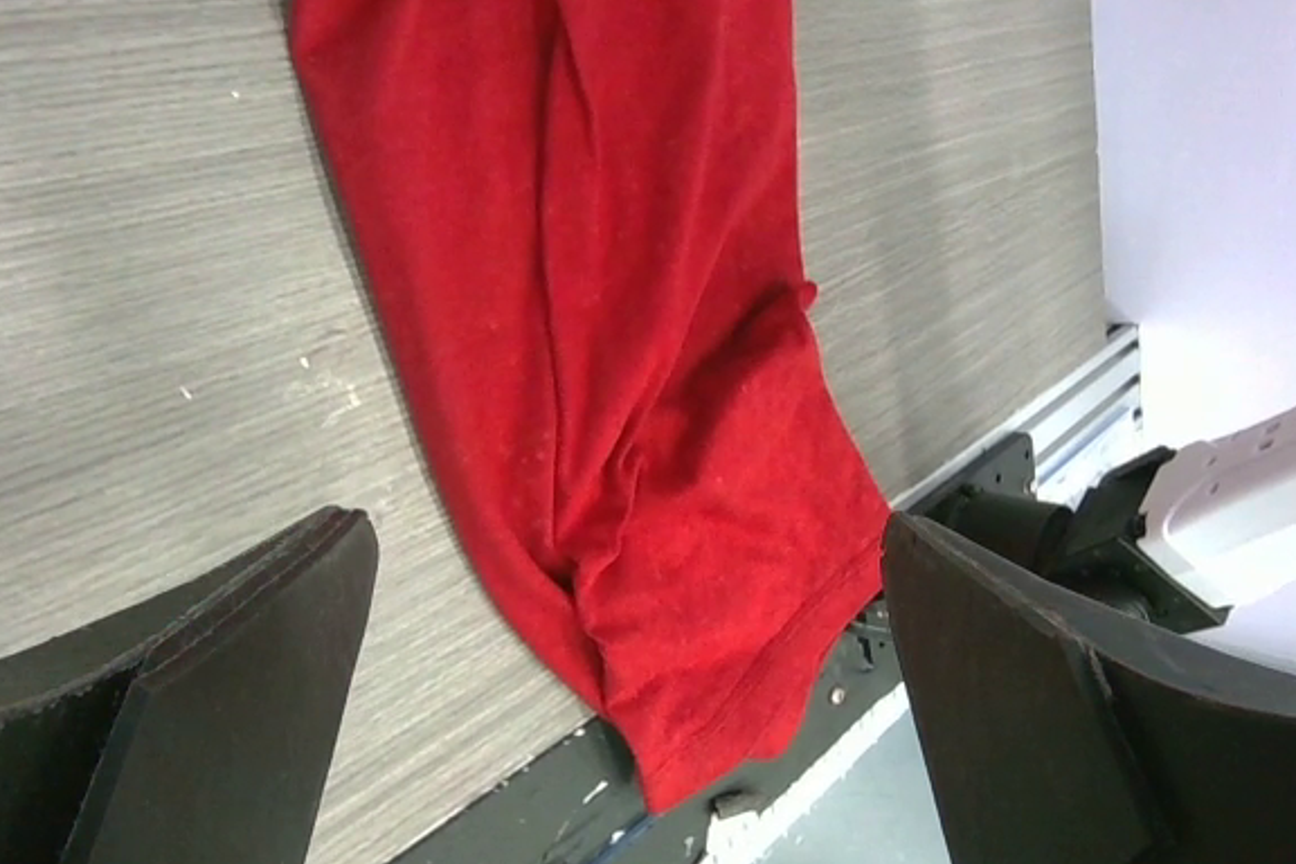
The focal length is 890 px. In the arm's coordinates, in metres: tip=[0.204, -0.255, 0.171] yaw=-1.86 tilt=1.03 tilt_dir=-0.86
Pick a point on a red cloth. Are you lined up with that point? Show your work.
Red cloth: pixel (545, 57)
Where the gripper would land if lowered straight down: (282, 448)
Gap right in the image ≈ 0.090 m
Gap up in the image ≈ 0.130 m
Image right, in the arm's axes = (cos(yaw), sin(yaw)) = (cos(-1.86), sin(-1.86)) = (-0.285, -0.958)
Image up, in the arm's axes = (-sin(yaw), cos(yaw)) = (0.958, -0.285)
Move = gap right × image right + gap up × image up = 0.090 × (-0.285, -0.958) + 0.130 × (0.958, -0.285) = (0.099, -0.123) m
New position = tip + move = (0.204, -0.255) + (0.099, -0.123) = (0.303, -0.378) m
Length of the move = √(0.099² + (-0.123)²) = 0.158 m
Lined up (within 0.02 m)? 0.158 ≥ 0.02, so no
